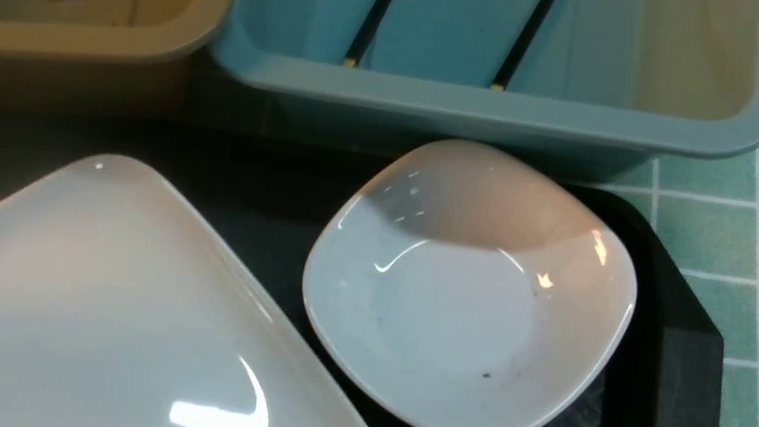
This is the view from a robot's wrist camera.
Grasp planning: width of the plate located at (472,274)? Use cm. 12.5 centimetres.
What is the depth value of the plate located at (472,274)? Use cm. 37.8 centimetres.
